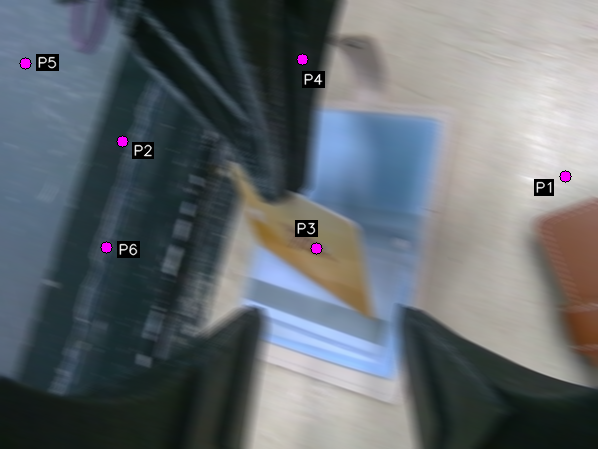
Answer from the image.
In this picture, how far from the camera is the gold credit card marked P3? 167 millimetres.
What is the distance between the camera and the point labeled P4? 126 millimetres.
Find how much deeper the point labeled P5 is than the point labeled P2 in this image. 75 millimetres.
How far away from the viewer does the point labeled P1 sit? 186 millimetres.
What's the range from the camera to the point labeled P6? 308 millimetres.
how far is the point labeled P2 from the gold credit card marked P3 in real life 218 millimetres.
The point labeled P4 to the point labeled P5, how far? 378 millimetres.
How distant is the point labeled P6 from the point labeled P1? 298 millimetres.
